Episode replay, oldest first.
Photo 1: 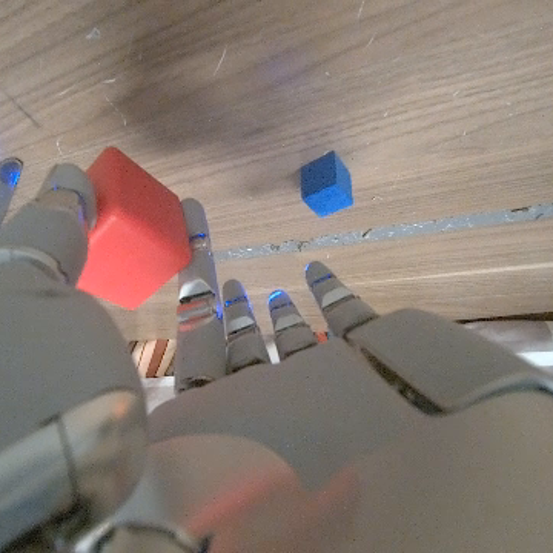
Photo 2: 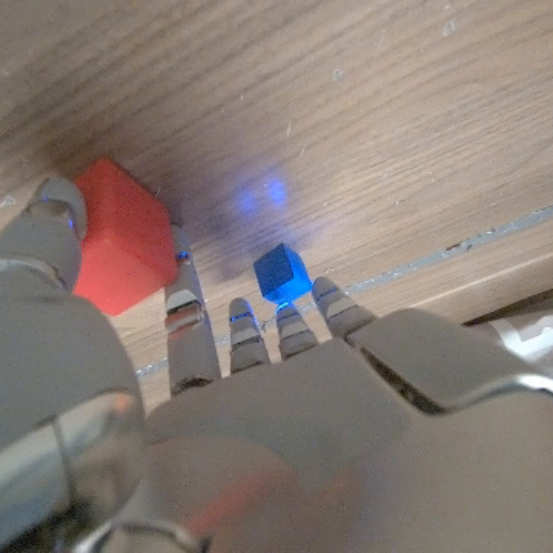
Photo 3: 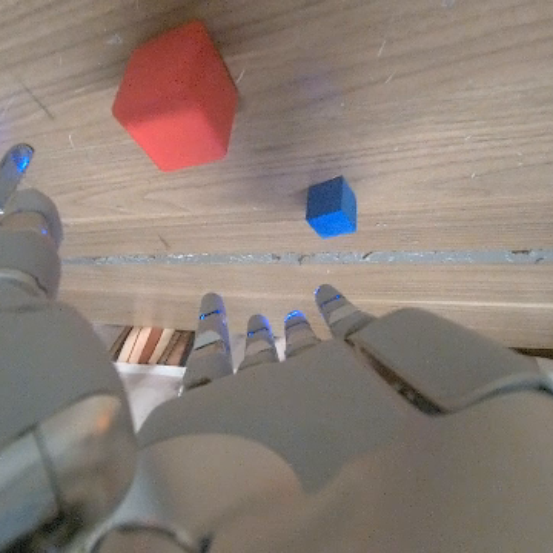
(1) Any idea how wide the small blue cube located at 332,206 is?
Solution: 0.035 meters
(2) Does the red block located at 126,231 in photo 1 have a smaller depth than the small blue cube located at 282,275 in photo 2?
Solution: yes
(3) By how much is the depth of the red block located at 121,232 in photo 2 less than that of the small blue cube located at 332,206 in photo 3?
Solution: 0.090 meters
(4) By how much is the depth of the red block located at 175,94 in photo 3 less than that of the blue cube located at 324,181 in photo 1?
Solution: 0.077 meters
